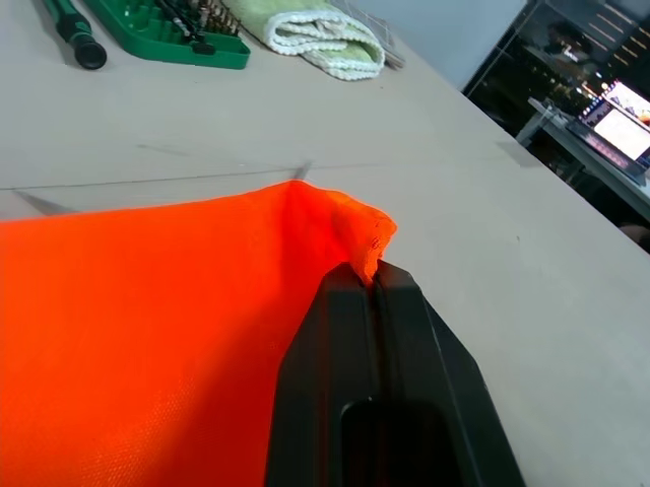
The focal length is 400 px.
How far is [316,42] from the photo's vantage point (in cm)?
43.3

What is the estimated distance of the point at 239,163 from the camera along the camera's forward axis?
0.246 metres

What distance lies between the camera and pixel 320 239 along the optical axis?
0.107 metres

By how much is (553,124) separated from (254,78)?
1.165 m

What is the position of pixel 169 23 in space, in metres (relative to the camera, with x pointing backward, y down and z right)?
(-0.300, -0.167, -0.118)

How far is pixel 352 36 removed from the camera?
0.453 m

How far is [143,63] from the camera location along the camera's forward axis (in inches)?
10.87

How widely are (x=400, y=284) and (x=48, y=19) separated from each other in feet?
1.001

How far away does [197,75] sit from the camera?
30.0cm

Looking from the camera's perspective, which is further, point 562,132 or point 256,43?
point 562,132

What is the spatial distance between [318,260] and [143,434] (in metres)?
0.056

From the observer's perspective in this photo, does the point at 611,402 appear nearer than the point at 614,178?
Yes

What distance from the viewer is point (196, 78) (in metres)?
0.295

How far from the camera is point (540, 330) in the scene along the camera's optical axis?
0.269 metres

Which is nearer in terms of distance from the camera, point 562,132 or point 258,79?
point 258,79

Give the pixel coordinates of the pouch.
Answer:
(153, 305)

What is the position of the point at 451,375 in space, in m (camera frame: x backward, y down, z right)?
(-0.061, 0.020, 0.019)

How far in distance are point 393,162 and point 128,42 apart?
221 millimetres
